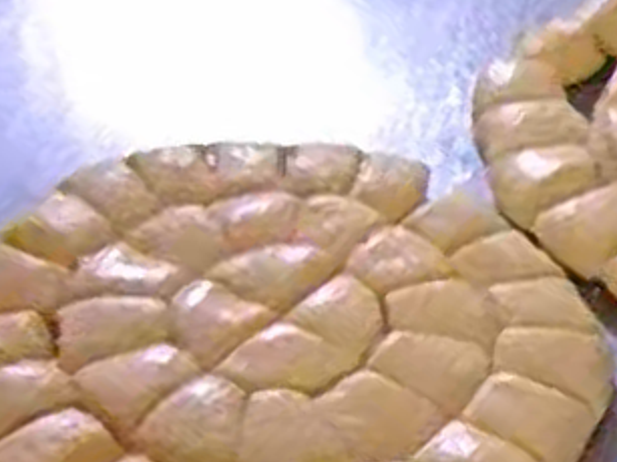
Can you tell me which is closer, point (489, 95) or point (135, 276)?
point (135, 276)

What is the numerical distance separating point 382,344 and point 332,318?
0.03 metres

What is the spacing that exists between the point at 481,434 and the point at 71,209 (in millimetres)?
232

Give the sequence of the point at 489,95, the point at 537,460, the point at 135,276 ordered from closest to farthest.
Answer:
1. the point at 537,460
2. the point at 135,276
3. the point at 489,95

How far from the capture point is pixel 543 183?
0.71 meters

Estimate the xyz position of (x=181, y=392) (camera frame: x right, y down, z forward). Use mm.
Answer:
(-53, 69, 621)

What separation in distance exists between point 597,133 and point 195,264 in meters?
0.22

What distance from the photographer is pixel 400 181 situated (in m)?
0.71

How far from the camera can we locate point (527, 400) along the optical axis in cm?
60.8

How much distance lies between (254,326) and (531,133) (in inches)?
7.82

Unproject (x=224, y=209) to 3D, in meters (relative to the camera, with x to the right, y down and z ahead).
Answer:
(-0.040, -0.010, 0.700)

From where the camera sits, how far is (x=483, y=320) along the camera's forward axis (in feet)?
2.08

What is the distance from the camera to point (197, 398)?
0.62 m

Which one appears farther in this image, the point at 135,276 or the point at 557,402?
the point at 135,276

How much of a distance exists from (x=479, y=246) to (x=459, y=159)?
0.258 ft

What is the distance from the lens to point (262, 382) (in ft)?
2.04

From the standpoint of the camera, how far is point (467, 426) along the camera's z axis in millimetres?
598

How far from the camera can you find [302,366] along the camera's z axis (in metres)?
0.63

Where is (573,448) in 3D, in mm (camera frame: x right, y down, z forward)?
(114, 95, 598)

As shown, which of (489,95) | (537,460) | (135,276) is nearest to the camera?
(537,460)

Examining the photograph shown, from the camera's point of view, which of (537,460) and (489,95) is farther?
(489,95)

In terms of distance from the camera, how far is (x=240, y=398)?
0.62 m

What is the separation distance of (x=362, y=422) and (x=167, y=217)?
15.6 centimetres
